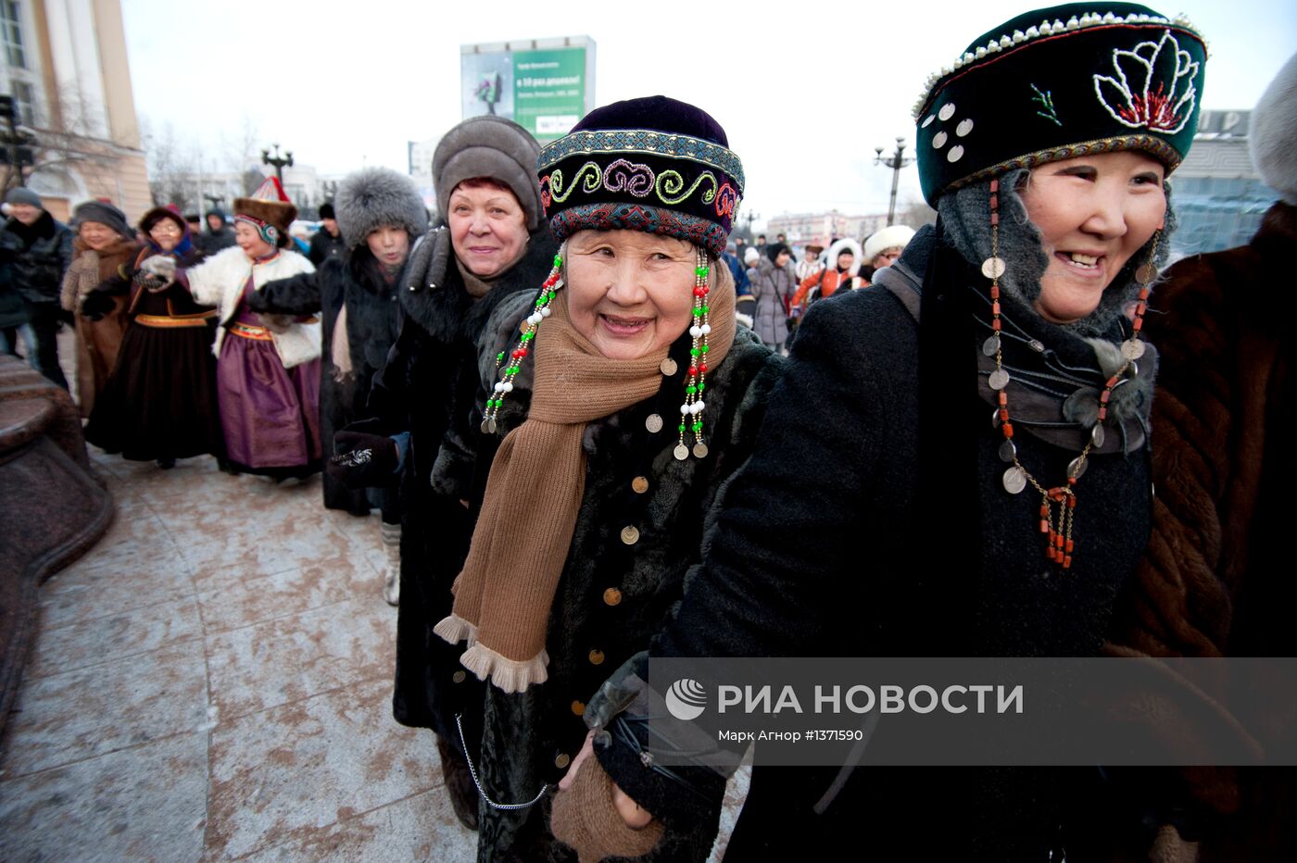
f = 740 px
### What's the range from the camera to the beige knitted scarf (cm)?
86.0

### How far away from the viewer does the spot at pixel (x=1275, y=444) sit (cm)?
72.0

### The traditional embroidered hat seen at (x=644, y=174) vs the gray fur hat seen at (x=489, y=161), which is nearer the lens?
traditional embroidered hat

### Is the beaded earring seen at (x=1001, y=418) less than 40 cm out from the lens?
nope

